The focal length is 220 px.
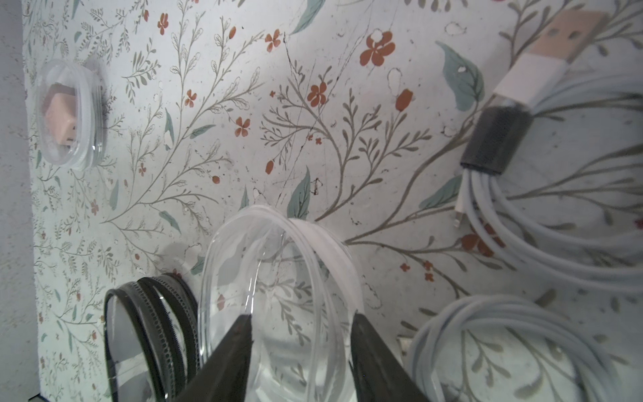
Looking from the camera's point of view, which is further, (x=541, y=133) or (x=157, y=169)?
(x=157, y=169)

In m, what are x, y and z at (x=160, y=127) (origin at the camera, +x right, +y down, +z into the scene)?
(-0.129, -0.060, 0.200)

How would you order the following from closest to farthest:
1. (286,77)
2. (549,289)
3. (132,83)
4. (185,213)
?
(549,289), (286,77), (185,213), (132,83)

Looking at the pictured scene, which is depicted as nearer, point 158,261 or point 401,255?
point 401,255

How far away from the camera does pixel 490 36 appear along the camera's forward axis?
9.1cm

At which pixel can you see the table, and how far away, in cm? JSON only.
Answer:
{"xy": [243, 86], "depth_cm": 15.3}

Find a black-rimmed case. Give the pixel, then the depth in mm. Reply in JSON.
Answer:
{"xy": [149, 313], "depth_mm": 154}

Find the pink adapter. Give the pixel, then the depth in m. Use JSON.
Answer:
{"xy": [64, 114], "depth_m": 0.232}

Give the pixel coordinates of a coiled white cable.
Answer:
[504,305]

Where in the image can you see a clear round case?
[278,264]

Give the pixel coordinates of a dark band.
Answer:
(498, 139)

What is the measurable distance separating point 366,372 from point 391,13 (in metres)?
0.142

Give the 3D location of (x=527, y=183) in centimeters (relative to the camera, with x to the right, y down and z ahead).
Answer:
(8.4, -0.5, 8.5)

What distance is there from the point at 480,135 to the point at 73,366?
48.6 cm

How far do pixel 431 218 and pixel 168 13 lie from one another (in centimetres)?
25.2

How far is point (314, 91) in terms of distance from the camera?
0.128 meters

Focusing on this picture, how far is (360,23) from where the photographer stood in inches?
4.55

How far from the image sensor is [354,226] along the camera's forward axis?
11.7 cm

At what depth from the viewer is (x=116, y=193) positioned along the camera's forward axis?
0.784 ft

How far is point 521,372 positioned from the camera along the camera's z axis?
0.280 feet

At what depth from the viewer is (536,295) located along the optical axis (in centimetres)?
8.4

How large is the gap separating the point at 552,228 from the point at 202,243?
0.637ft

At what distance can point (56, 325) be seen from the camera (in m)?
0.324
